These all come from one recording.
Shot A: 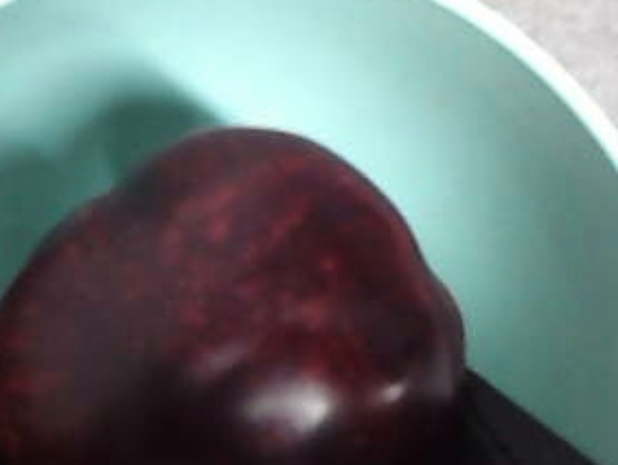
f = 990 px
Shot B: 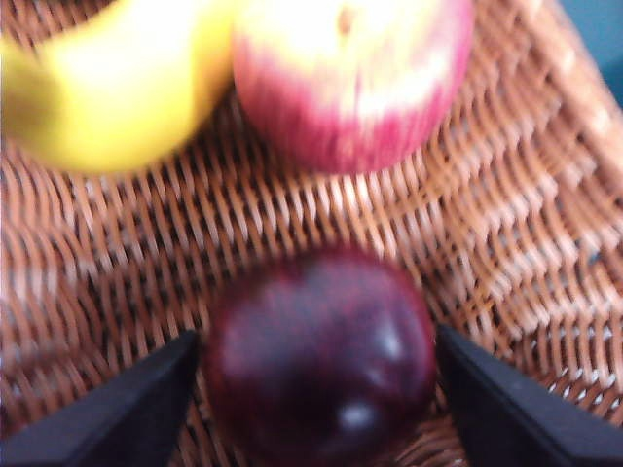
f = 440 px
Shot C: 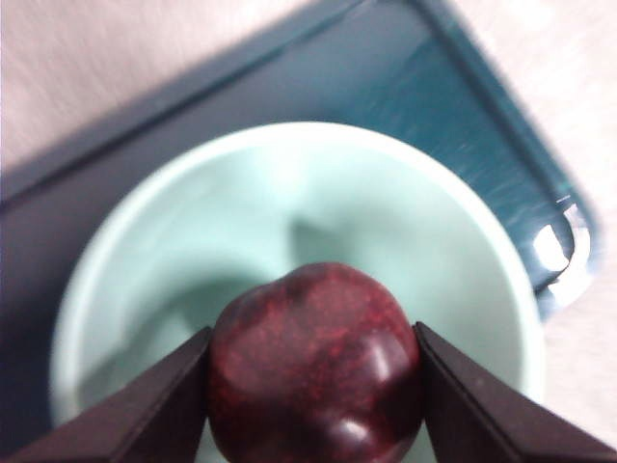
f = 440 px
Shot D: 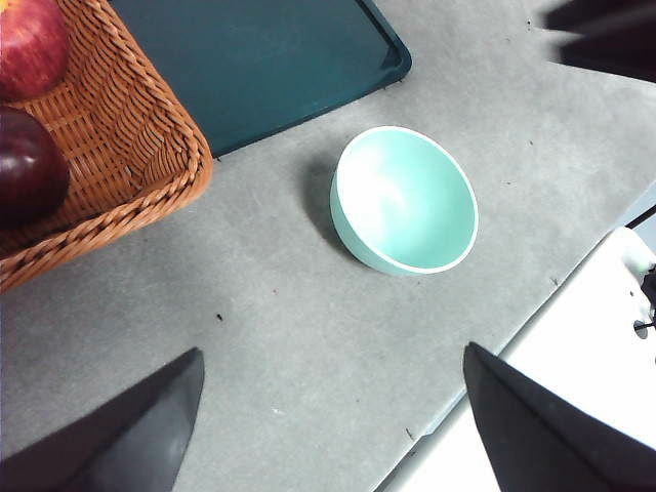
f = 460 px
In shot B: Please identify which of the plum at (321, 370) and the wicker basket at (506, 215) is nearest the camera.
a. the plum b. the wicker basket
a
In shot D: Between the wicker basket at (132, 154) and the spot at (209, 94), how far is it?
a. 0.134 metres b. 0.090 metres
b
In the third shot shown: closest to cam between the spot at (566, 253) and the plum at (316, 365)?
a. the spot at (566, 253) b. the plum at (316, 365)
b
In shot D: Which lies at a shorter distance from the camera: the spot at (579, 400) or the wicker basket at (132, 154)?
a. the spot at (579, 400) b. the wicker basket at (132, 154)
b
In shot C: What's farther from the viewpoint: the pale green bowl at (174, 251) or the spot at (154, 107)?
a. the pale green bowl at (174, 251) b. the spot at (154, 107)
b
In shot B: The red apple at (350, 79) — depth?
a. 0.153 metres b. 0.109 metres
b
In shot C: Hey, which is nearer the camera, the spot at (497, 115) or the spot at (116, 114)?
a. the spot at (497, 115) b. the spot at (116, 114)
b
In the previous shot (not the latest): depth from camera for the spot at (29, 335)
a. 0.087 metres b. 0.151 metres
b
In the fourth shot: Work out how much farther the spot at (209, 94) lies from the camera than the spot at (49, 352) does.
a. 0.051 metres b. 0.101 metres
b
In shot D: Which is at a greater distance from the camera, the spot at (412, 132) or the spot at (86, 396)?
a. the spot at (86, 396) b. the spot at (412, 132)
b
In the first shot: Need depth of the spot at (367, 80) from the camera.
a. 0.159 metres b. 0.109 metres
a
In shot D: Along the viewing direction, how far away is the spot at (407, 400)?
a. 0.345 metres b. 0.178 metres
a
